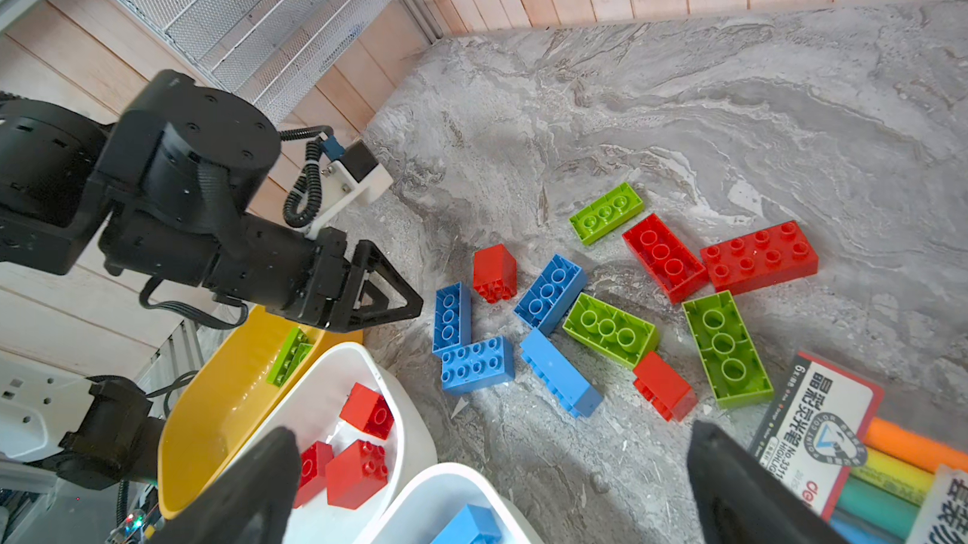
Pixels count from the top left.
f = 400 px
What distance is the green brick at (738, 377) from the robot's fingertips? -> Around 22.9 centimeters
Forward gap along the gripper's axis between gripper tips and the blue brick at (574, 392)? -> Around 13.8 centimeters
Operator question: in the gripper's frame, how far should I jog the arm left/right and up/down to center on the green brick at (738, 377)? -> Right by 16.0 centimeters, down by 11.0 centimeters
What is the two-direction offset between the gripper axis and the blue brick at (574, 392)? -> Right by 6.2 centimeters, down by 14.2 centimeters
